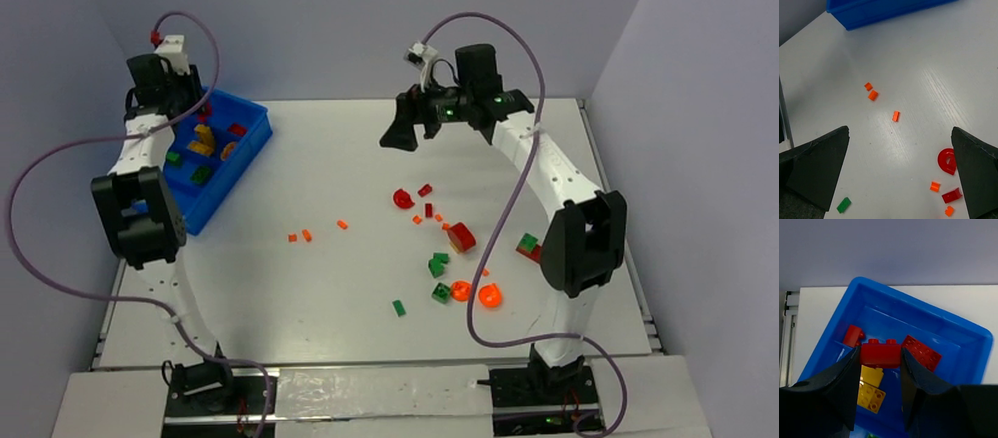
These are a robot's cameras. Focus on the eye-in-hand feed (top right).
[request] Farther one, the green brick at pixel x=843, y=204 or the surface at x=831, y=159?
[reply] green brick at pixel x=843, y=204
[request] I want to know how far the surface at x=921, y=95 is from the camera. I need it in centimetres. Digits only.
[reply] 40.9
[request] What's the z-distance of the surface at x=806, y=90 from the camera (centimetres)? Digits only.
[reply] 56.8
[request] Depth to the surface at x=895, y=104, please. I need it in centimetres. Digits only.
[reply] 43.1
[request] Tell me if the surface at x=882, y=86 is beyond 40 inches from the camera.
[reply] no
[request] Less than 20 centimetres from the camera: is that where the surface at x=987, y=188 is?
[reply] yes
